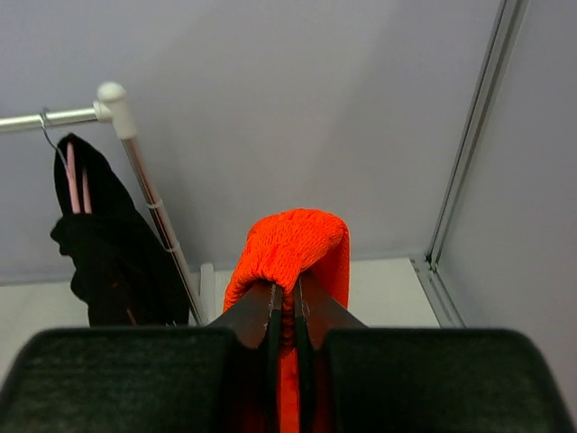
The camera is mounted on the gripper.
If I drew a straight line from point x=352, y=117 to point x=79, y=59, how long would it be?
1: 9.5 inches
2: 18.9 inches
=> 2
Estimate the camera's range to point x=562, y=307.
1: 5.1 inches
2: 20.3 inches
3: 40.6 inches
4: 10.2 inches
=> 2
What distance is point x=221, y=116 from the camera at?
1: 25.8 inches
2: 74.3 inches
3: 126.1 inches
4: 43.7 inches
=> 1
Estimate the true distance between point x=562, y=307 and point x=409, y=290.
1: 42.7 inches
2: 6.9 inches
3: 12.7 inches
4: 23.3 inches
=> 3
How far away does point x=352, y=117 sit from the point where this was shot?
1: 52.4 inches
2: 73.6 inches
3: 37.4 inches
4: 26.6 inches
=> 4
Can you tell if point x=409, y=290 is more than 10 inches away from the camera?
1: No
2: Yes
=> 2
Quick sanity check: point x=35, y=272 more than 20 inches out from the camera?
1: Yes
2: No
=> 1
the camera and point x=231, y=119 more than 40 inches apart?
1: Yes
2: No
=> 2
